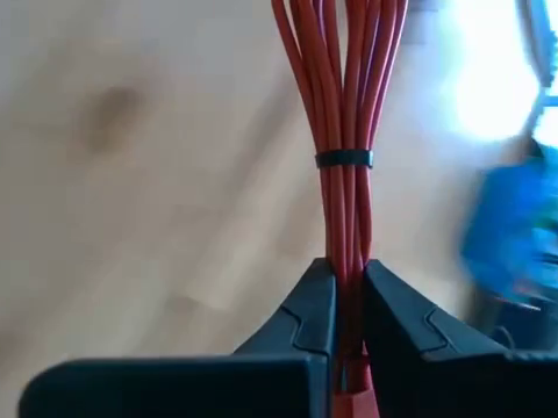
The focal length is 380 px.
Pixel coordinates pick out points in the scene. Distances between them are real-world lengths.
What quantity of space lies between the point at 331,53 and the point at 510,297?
0.452 metres

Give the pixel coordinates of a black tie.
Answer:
(343,159)

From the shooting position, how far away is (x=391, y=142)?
0.302 meters

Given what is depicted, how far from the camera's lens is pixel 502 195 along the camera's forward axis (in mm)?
424

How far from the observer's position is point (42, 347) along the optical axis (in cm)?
16.5

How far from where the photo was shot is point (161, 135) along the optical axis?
0.182 m

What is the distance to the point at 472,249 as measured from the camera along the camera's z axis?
0.420 m

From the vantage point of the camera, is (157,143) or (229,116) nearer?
(157,143)

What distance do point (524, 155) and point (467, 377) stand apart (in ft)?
1.947

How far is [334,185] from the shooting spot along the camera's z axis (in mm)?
98

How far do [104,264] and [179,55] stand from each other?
102 millimetres

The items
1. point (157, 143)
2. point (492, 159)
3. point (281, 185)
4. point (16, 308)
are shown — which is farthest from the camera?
point (492, 159)

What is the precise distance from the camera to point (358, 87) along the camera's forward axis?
0.095 metres

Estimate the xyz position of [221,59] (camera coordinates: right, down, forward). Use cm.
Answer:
(-2.9, -7.6, 19.6)

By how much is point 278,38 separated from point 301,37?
132mm

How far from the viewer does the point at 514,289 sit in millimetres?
409

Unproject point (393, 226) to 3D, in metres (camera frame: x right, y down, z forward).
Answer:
(0.101, 0.016, 0.324)

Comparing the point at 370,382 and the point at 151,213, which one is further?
the point at 151,213
